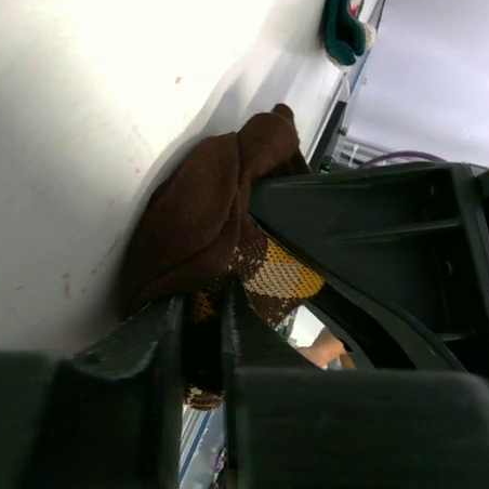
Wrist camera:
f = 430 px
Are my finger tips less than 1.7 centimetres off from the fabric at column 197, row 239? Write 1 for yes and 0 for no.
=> 0
